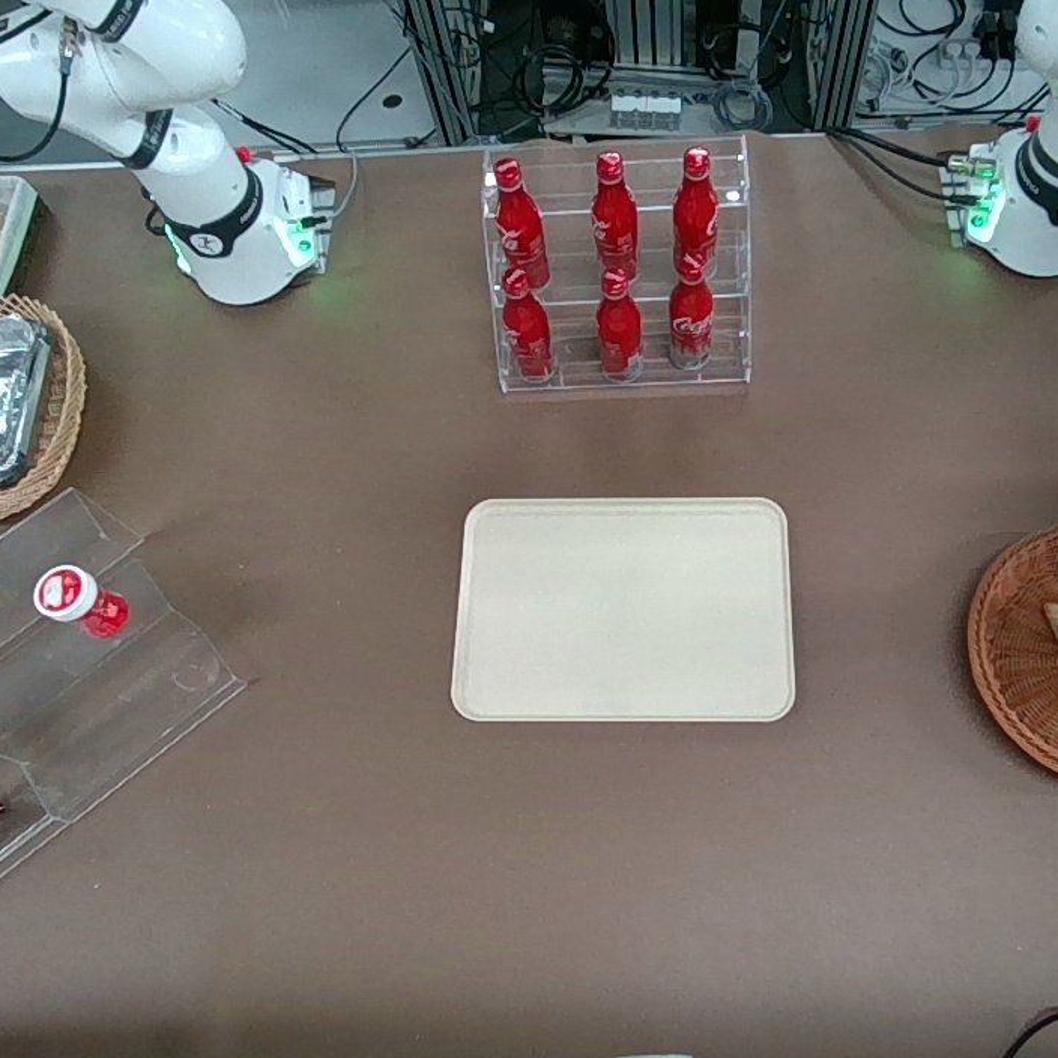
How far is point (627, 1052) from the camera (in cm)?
95.1
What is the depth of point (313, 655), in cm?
111.7
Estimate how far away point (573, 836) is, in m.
1.030
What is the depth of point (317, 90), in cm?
238.1
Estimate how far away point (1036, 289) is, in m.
1.261
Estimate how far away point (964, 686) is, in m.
1.068
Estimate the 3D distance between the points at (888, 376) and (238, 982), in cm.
98.7
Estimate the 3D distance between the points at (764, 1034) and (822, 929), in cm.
11.3
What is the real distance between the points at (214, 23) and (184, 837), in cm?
82.7
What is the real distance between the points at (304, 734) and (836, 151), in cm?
101.8
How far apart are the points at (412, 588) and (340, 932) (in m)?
0.372
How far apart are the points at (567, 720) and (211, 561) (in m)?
0.469
